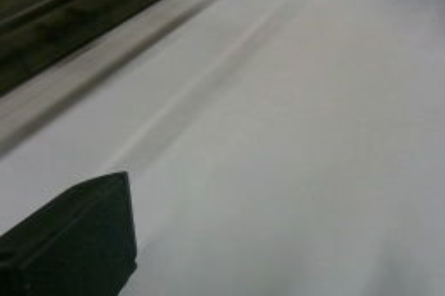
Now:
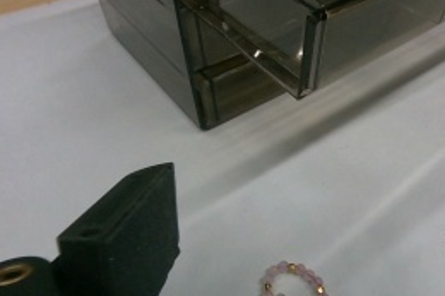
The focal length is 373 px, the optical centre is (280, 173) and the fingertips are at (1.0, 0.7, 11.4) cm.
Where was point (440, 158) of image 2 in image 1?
[160, 117]
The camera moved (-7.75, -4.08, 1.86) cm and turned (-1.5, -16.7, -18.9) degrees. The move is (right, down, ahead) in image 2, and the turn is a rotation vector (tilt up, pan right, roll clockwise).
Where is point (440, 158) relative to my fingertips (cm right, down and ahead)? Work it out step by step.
Match in image 1: (160, 117)
Lens distortion: small
Without the rotation = (160, 117) rotated by (1.5, 16.7, 18.9) degrees = (295, 92)
Disparity in x = 295 - 440 = -145 px
Pixels from centre = 295 - 280 = 15 px
Depth = (focal length · move right - pixels from centre · move ahead) / disparity = (373 · (-7.75) - 15 · 1.86) / (-145) = (-2890.75 - 27.9) / (-145) = -2918.65 / (-145) = 20.1 cm
Right of the camera = (x - centre x) · depth / focal length = (440 - 280) · 20.1 / 373 = 8.6 cm
Down from the camera = (y - centre y) · depth / focal length = (158 - 173) · 20.1 / 373 = -0.8 cm
From the fingertips = (right, down, depth) - fingertips = (8.6, -0.8, 20.1) - (1.0, 0.7, 11.4) = (7.6, -1.5, 8.7) cm
Between the fingers? no
